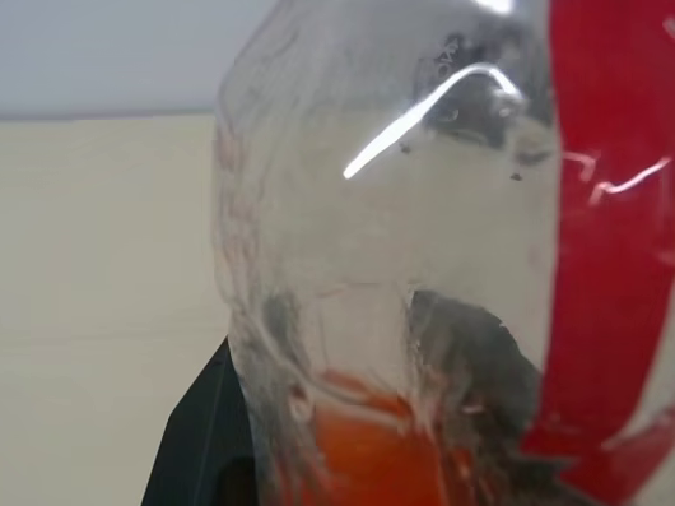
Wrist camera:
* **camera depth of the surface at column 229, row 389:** 6.7 centimeters.
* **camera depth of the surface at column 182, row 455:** 6.1 centimeters.
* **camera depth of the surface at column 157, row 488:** 6.0 centimeters.
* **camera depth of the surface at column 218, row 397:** 6.6 centimeters.
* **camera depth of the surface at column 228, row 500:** 5.8 centimeters.
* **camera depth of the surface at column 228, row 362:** 7.2 centimeters.
